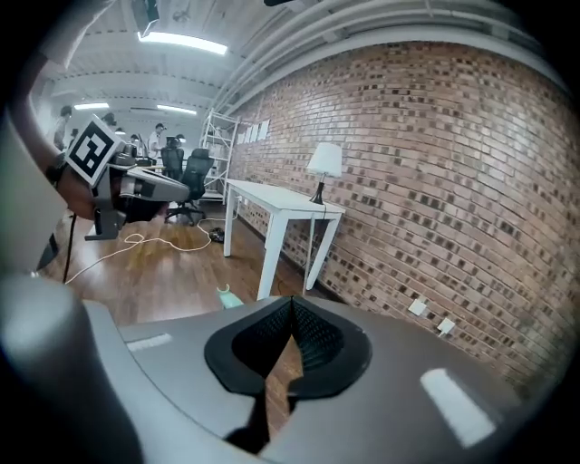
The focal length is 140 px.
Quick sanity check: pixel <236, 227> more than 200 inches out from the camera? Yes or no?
no
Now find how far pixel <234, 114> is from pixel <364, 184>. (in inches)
145.3 inches
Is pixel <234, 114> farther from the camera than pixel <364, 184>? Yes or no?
yes
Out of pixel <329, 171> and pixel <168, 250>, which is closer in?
pixel <329, 171>
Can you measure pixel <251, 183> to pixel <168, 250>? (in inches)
42.4 inches
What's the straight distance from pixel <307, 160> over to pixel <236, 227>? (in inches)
55.3 inches
